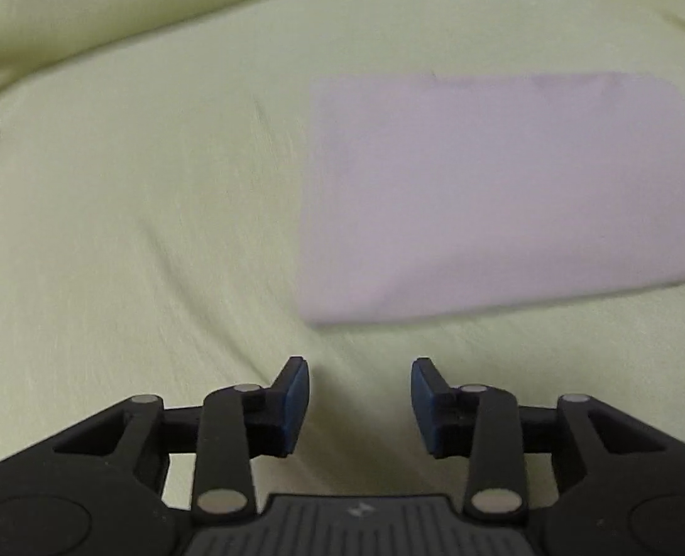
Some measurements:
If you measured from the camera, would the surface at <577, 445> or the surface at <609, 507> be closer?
the surface at <609, 507>
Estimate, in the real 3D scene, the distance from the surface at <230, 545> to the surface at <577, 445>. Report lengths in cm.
6.1 cm
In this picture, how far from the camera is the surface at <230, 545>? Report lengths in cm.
5.2 cm
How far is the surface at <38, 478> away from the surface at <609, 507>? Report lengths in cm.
8.7 cm
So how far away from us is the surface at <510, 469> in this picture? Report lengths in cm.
7.0 cm
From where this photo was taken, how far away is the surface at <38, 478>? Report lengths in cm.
5.8 cm
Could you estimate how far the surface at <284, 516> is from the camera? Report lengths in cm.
6.0 cm
